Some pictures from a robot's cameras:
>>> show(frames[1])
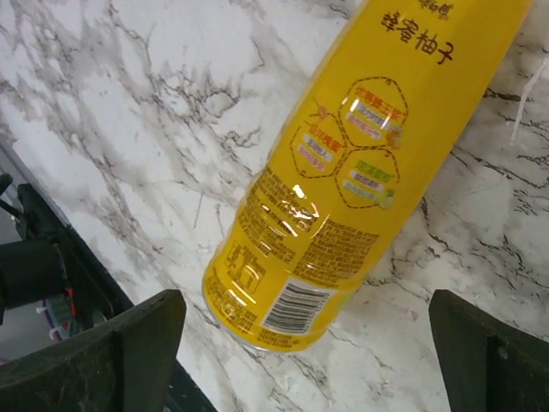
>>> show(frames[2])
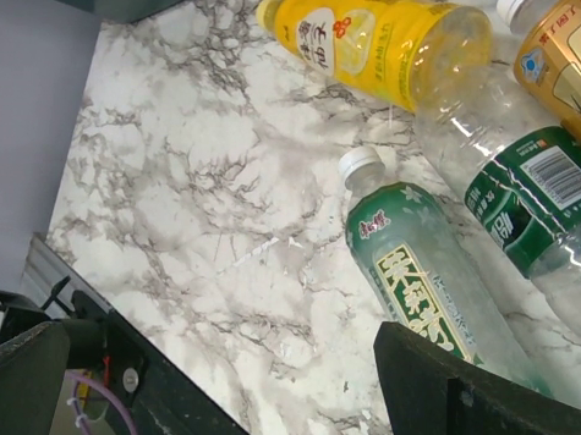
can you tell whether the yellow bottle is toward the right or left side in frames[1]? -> right
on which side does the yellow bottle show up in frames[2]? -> right
